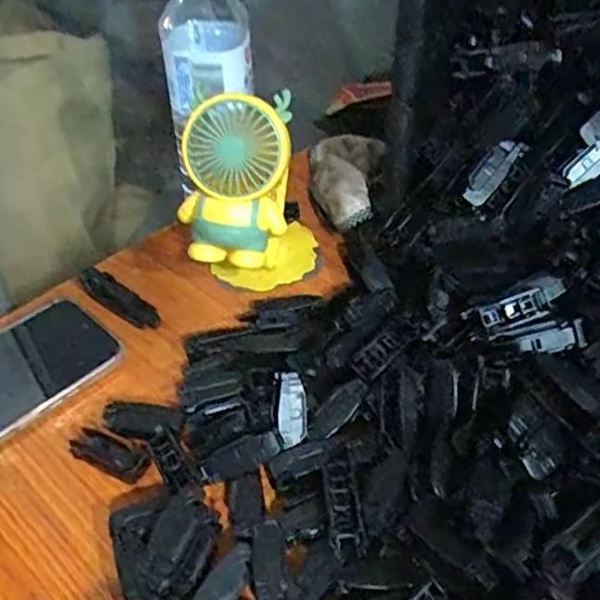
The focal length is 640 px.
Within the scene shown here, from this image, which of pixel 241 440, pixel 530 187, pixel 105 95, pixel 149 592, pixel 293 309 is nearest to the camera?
pixel 149 592

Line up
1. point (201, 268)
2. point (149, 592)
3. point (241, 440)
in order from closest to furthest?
point (149, 592) < point (241, 440) < point (201, 268)

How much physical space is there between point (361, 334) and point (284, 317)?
0.074 meters

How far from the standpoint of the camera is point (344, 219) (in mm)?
499

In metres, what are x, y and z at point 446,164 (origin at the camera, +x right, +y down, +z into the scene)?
(0.100, -0.093, 0.438)

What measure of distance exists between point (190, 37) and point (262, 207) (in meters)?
0.173

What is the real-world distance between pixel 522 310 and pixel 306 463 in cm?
15.0

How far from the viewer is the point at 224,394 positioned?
0.392 meters

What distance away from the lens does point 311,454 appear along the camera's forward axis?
0.362 m

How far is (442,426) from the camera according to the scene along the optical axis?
34.7 centimetres

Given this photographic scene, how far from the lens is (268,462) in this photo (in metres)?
0.354

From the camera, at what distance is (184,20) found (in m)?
0.481

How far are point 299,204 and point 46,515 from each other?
316 mm

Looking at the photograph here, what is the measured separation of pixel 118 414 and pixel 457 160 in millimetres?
276

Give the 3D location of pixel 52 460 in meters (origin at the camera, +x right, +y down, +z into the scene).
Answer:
(-0.148, 0.096, 0.381)

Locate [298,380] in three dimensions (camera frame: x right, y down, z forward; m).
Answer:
(-0.001, 0.047, 0.373)

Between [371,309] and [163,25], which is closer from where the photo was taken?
[371,309]

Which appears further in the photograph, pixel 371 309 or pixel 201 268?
pixel 201 268

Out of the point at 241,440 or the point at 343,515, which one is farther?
the point at 241,440

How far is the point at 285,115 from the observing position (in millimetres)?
397

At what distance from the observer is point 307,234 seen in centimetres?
54.6

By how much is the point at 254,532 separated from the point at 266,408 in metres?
0.076

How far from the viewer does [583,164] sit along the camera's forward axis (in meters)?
0.406
